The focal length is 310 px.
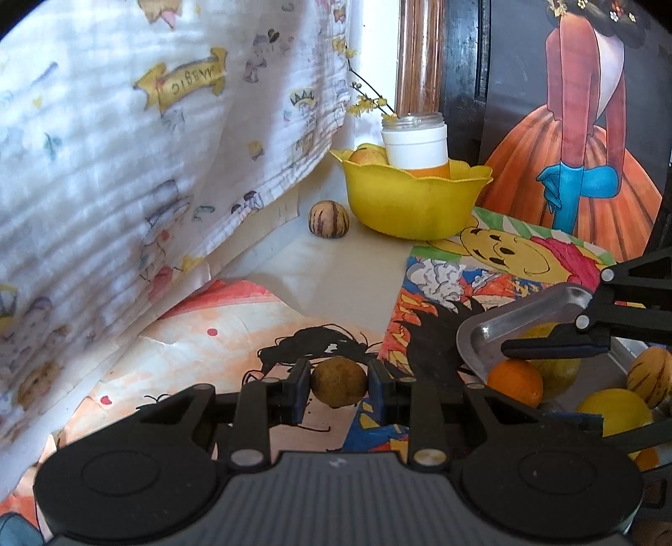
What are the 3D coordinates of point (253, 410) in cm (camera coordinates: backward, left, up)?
(-8.3, 2.4, -3.4)

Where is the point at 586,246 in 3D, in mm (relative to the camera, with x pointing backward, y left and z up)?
(-429, -450, 82)

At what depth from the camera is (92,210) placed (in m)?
0.09

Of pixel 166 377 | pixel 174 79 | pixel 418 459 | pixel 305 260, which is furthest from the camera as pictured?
pixel 305 260

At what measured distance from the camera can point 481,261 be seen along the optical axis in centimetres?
36.4

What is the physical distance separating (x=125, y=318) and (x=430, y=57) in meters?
0.54

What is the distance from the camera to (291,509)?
43 mm

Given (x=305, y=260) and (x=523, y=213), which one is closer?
(x=305, y=260)

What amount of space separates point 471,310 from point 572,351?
0.16 metres

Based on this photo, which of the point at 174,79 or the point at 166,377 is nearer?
the point at 174,79

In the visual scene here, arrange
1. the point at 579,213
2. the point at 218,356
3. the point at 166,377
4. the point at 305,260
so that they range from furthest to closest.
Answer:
the point at 579,213 → the point at 305,260 → the point at 218,356 → the point at 166,377

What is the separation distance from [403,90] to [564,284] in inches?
15.41

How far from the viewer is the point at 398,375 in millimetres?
206

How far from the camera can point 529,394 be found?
0.424ft

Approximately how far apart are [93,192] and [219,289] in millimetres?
160

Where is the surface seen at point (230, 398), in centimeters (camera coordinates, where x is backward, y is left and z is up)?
(-10.0, 3.7, -3.8)

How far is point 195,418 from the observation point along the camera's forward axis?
0.245 ft

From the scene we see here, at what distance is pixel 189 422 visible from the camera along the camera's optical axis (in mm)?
72

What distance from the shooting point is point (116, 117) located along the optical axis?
3.30 inches

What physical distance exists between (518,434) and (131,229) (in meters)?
0.16

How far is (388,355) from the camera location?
0.22m

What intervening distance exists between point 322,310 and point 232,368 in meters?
0.10

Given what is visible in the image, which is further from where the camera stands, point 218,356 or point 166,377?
point 218,356
